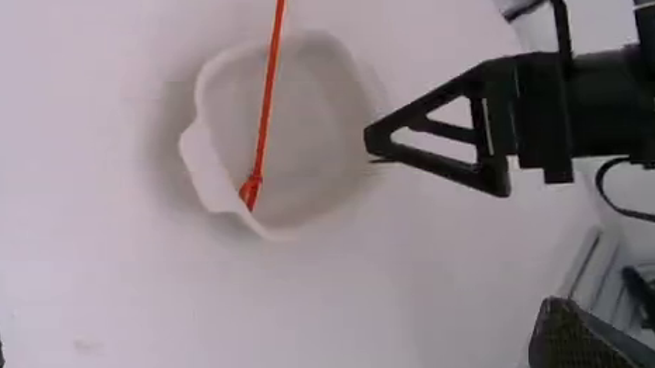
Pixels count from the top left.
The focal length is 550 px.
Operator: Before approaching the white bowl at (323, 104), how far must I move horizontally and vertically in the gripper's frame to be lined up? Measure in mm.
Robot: Right: 53 mm and down: 125 mm.
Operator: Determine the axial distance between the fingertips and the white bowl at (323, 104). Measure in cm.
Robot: 39.0 cm.
